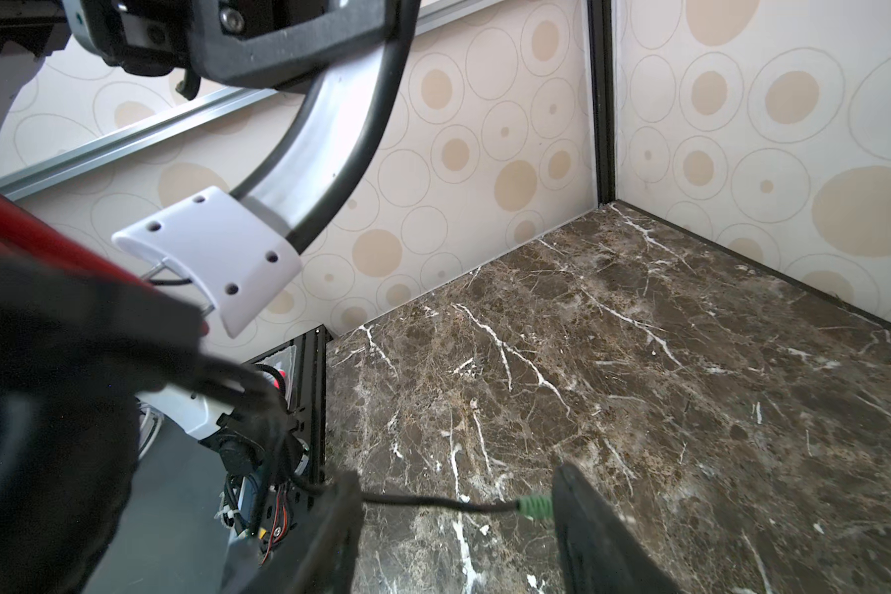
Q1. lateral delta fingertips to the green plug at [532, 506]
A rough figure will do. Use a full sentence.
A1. To be in line with the green plug at [532, 506], the fingertips should slide 8 centimeters right.

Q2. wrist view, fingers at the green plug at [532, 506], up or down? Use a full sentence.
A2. In the gripper's camera frame, the direction toward the green plug at [532, 506] is down.

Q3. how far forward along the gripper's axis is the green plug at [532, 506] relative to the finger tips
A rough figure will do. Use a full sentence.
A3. The approach-axis offset between the TCP and the green plug at [532, 506] is 17 centimeters.

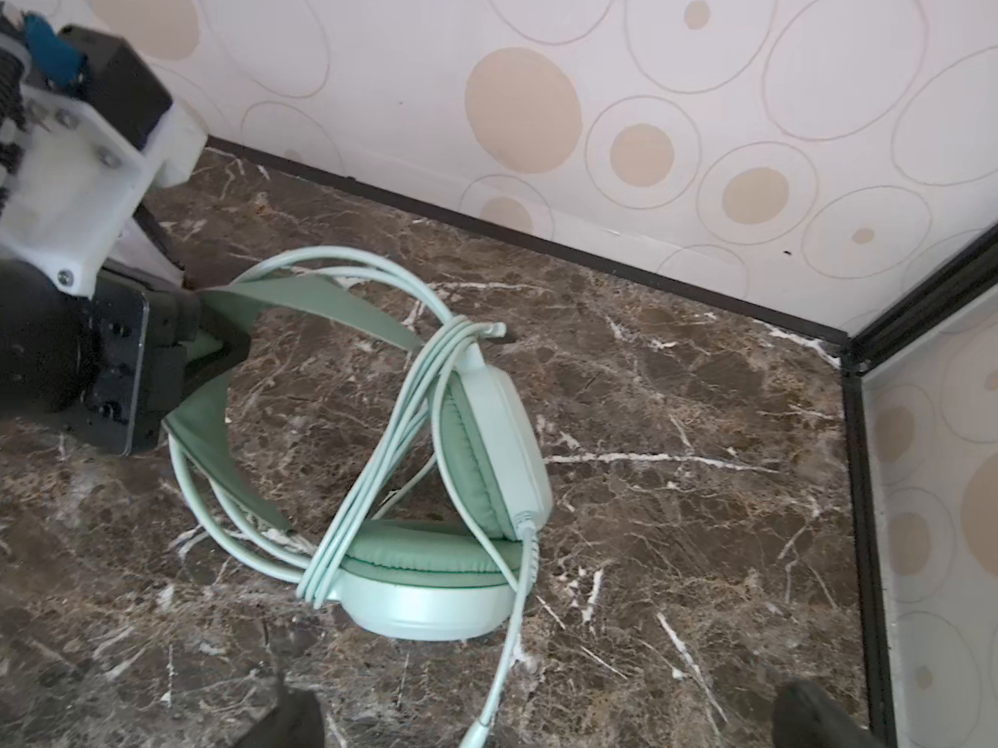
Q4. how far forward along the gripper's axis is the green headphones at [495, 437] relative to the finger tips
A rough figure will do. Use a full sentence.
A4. The approach-axis offset between the TCP and the green headphones at [495, 437] is 15 centimeters.

